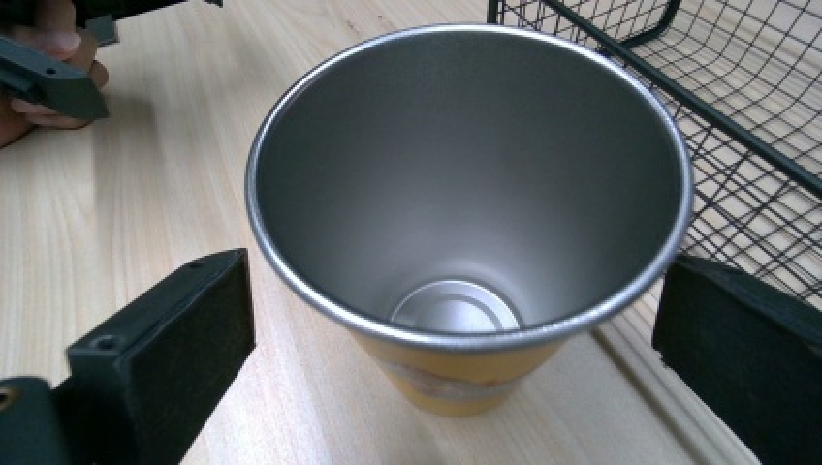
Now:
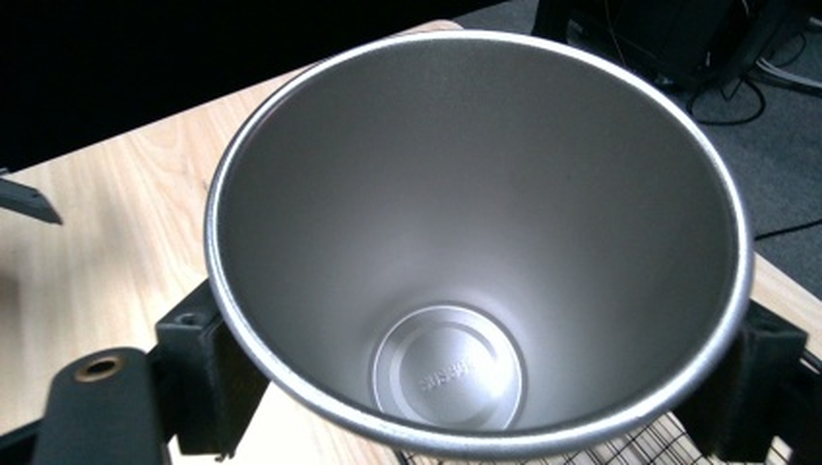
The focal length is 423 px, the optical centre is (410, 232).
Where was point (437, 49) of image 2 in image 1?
moved
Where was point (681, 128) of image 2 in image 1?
moved
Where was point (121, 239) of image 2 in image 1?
[260, 69]
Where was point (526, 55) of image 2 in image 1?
moved
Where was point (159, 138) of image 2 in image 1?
out of view
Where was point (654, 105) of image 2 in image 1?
moved
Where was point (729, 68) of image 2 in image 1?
out of view
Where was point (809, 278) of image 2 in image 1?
out of view
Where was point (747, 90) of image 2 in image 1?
out of view
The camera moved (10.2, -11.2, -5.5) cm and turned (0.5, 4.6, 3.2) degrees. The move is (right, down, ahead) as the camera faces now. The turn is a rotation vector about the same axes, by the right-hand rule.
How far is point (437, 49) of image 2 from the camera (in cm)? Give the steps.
Same point in image 1: it moved, so can't triangulate
Depth ≈ 8.8 cm
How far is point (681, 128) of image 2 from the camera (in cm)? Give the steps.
Same point in image 1: it moved, so can't triangulate
Depth ≈ 7.3 cm
